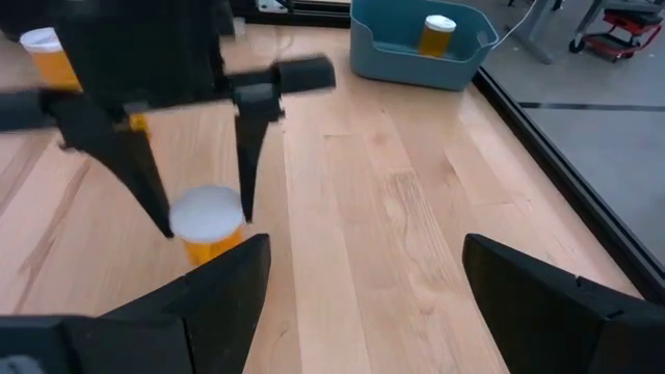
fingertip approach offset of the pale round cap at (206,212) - 97 mm
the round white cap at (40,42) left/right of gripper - left
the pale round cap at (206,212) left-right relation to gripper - left
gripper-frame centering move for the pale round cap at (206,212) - left 92 mm, down 33 mm
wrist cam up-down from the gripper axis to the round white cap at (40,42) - up 76 mm
